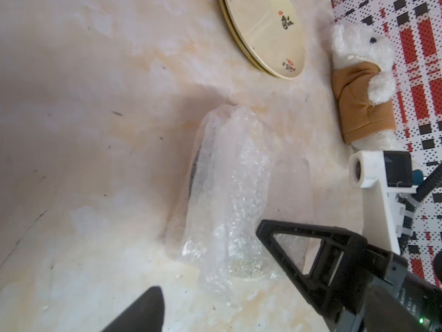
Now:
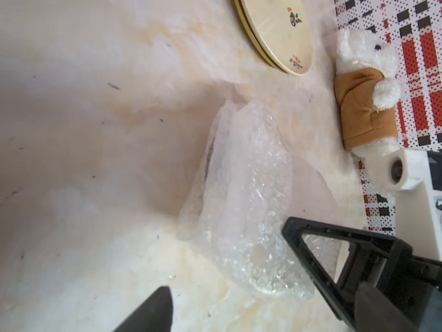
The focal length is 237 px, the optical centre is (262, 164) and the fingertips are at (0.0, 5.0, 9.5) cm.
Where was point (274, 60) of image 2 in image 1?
[265, 67]
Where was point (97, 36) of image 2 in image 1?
[98, 70]
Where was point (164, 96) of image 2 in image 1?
[162, 116]
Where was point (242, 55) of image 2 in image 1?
[235, 65]
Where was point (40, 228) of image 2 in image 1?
[64, 243]
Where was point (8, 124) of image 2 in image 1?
[31, 158]
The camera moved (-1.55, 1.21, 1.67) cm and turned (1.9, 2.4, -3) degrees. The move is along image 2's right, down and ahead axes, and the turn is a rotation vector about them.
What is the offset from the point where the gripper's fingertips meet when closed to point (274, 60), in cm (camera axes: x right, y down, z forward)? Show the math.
Same point in image 1: (265, 67)
Lens distortion: small
Corrected for the turn = (265, 67) rotated by (-1.9, -2.4, 3) degrees = (260, 76)
Disparity in y = 76 − 60 = 16 px
Pixels from centre = 76 − 164 = -88 px
Depth = (focal length × move down − pixels from centre × move ahead) / disparity = (237 × 1.21 − (-88) × 1.67) / 16 = (286.77 − (-146.96)) / 16 = 433.73 / 16 = 27.1 cm
Right of the camera ≈ 1.3 cm
Down from the camera ≈ -11.2 cm
Offset = (right, down, depth) − fingertips = (1.3, -11.2, 27.1) − (0.0, 5.0, 9.5) = (1.3, -16.2, 17.6) cm
If I closed now, would that point be between the fingertips? no
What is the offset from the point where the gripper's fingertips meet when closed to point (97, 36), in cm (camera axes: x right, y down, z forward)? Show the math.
Same point in image 1: (98, 70)
Lens distortion: small
Corrected for the turn = (98, 70) rotated by (-1.9, -2.4, 3) degrees = (90, 68)
Disparity in y = 68 − 36 = 32 px
Pixels from centre = 68 − 164 = -96 px
Depth = (focal length × move down − pixels from centre × move ahead) / disparity = (237 × 1.21 − (-96) × 1.67) / 32 = (286.77 − (-160.32)) / 32 = 447.09 / 32 = 14.0 cm
Right of the camera ≈ -9.8 cm
Down from the camera ≈ -7.1 cm
Offset = (right, down, depth) − fingertips = (-9.8, -7.1, 14.0) − (0.0, 5.0, 9.5) = (-9.8, -12.1, 4.5) cm
If I closed now, would that point be between the fingertips? no
